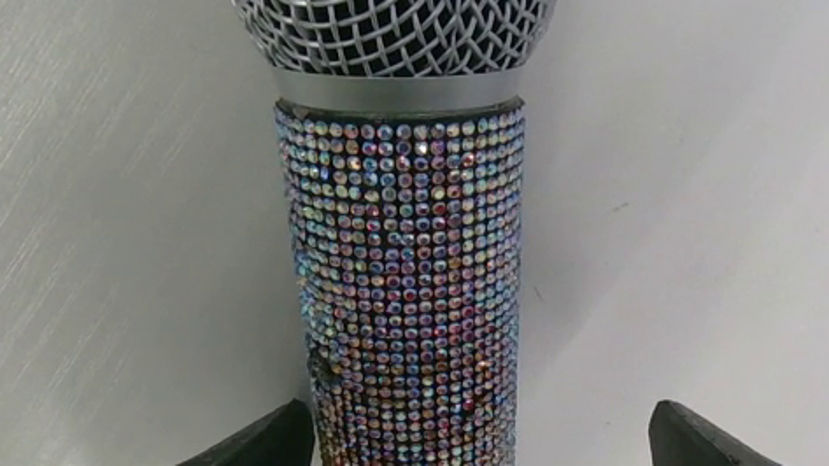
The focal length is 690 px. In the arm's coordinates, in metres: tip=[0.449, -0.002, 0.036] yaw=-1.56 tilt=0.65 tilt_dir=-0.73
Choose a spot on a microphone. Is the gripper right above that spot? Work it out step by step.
Microphone: pixel (398, 13)
Going straight down, the gripper lands at: (480, 417)
Error right in the image ≈ -0.026 m
Error up in the image ≈ 0.079 m
Image right, in the arm's axes = (cos(yaw), sin(yaw)) = (cos(-1.56), sin(-1.56)) = (0.011, -1.000)
Image up, in the arm's axes = (-sin(yaw), cos(yaw)) = (1.000, 0.011)
Move = error right × image right + error up × image up = -0.026 × (0.011, -1.000) + 0.079 × (1.000, 0.011) = (0.079, 0.027) m
Goal = tip + move = (0.449, -0.002) + (0.079, 0.027) = (0.528, 0.025) m
Distance to move = √(0.079² + 0.027²) = 0.083 m
Lined up (within 0.02 m)? 0.083 ≥ 0.02, so no
